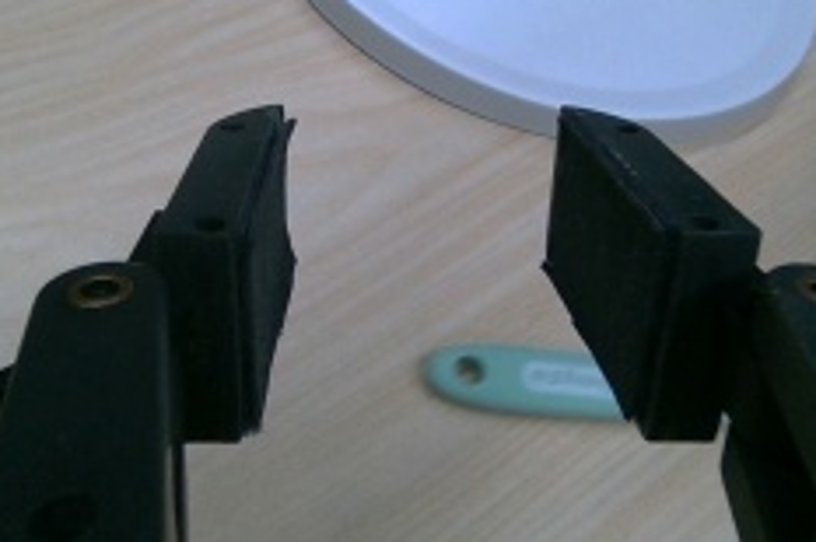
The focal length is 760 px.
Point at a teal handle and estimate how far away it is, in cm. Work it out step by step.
Pixel: (492, 375)
Endpoints: (521, 414), (527, 348)
Size in the image = sqrt((527 - 521)^2 + (414 - 348)^2) = 66 px
Real size ≈ 1.5 cm
Distance = focal length * real size / size in the image = 760 * 1.5 / 66 = 17.3 cm
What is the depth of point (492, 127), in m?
0.223
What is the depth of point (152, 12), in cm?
22.1
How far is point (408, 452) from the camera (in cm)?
16.5
